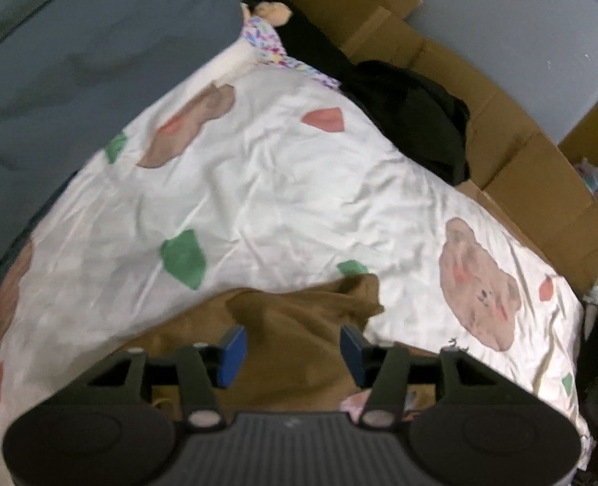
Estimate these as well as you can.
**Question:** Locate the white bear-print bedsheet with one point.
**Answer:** column 295, row 187

